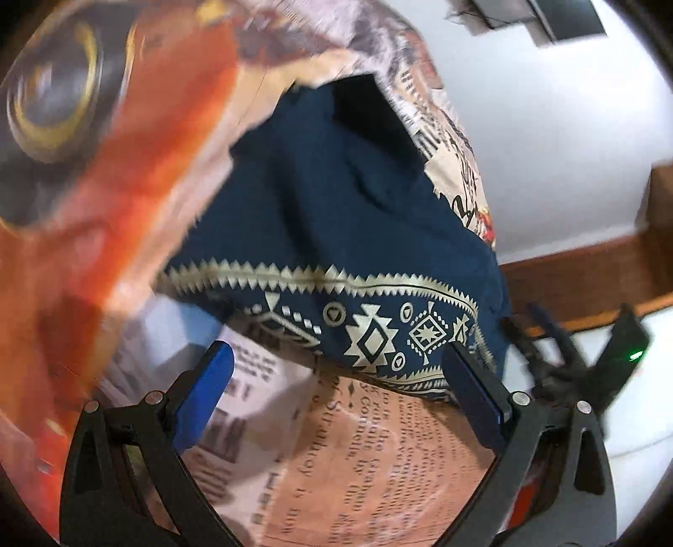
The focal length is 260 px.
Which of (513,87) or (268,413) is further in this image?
(513,87)

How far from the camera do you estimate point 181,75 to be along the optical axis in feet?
0.354

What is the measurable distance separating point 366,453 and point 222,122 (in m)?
0.255

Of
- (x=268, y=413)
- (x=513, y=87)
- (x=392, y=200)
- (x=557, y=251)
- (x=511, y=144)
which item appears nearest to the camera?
(x=268, y=413)

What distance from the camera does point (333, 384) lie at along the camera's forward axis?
0.507 feet

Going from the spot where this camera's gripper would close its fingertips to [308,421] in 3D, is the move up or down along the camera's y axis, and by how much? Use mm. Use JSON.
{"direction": "down", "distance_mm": 57}

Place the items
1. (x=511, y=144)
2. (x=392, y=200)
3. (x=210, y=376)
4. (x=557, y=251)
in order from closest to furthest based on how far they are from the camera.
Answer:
1. (x=210, y=376)
2. (x=392, y=200)
3. (x=511, y=144)
4. (x=557, y=251)

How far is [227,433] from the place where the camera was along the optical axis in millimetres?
120

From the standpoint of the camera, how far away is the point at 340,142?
0.640 feet

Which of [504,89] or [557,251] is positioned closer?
[504,89]

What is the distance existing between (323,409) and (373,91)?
24.2 cm

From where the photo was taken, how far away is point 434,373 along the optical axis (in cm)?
16.5

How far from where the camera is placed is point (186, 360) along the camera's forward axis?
5.08 inches

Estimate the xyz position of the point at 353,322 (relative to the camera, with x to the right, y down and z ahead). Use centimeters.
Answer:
(0.9, 2.8, 13.9)

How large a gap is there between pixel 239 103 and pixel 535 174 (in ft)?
6.305

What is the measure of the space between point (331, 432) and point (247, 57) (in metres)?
0.297

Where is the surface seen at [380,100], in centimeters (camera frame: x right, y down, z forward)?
(3.6, -14.3, 18.2)

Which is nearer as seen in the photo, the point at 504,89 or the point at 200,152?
the point at 200,152

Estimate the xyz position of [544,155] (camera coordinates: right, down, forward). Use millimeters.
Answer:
(1352, -758, 1156)

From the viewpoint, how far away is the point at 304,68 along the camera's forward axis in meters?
0.223

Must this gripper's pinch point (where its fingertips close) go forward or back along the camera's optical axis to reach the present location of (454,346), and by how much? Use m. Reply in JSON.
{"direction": "back", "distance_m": 0.035}

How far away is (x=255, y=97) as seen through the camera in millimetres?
183

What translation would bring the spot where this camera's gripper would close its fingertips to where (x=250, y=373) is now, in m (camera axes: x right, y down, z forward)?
(-0.051, 0.025, 0.008)

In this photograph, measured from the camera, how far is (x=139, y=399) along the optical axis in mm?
109

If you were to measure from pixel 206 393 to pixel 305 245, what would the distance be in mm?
93

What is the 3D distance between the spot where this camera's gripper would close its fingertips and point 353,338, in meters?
0.012

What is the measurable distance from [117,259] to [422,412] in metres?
0.233
